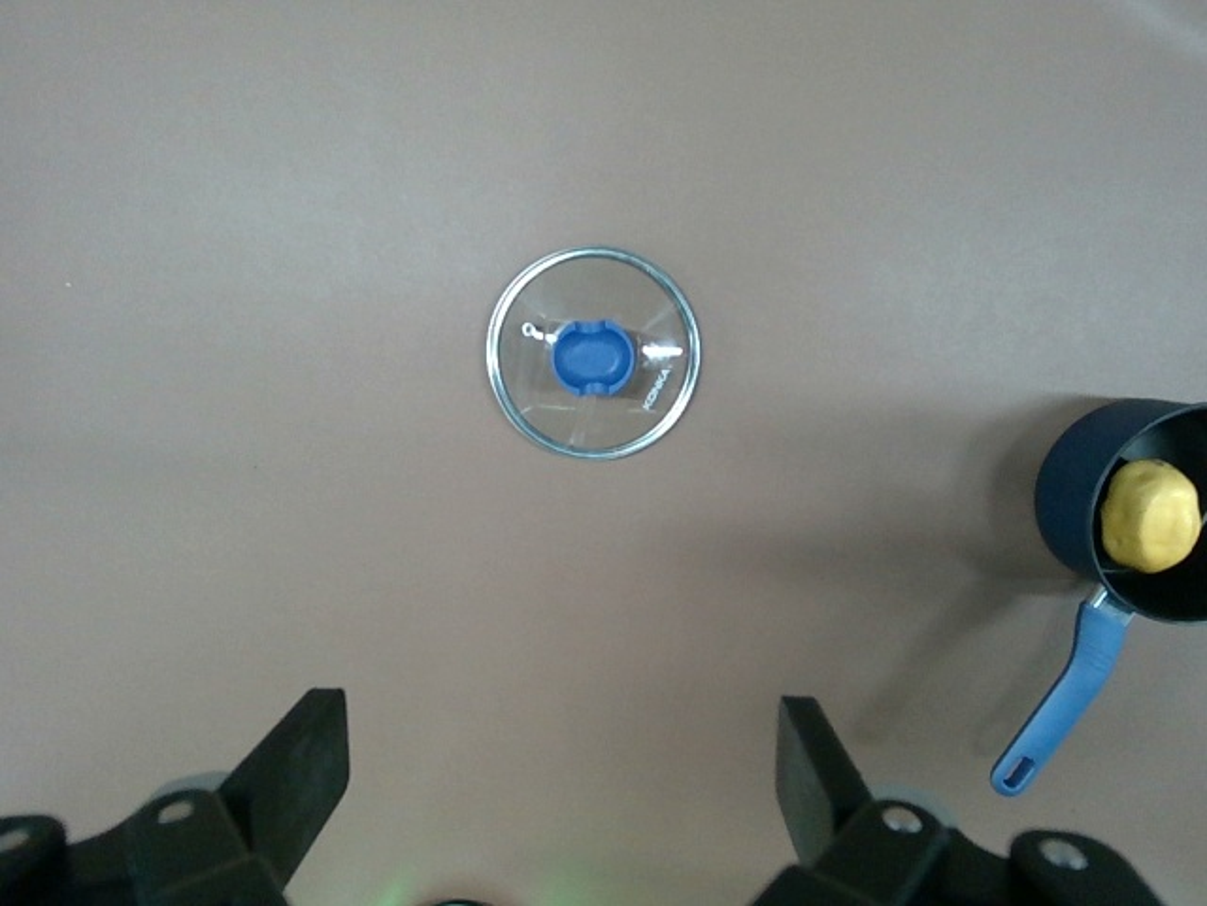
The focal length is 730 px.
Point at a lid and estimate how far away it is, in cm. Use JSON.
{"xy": [593, 344], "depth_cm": 54.1}
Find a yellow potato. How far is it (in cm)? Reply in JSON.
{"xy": [1151, 508], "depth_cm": 54.6}
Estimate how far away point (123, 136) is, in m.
0.568
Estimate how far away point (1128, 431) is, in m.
0.539
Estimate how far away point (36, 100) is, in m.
0.563
